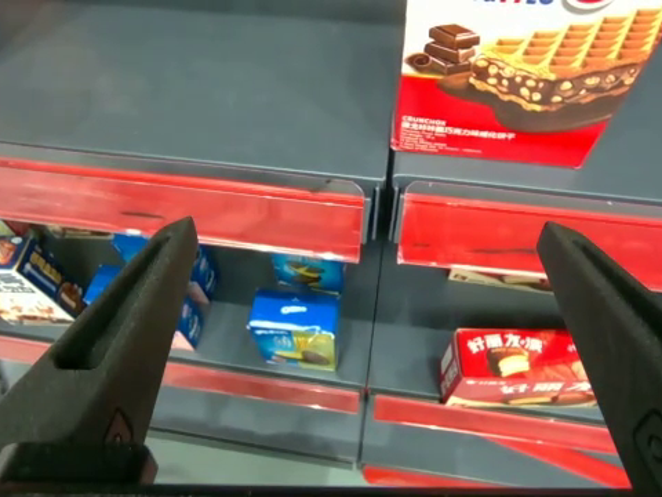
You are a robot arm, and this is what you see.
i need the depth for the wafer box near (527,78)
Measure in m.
approx. 0.180 m
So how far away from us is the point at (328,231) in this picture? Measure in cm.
approx. 23.2 cm
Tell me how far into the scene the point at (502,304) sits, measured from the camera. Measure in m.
approx. 0.569 m
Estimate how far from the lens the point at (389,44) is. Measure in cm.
approx. 27.7 cm
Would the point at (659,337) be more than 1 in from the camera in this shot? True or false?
true
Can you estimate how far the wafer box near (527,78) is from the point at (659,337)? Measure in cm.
approx. 12.9 cm
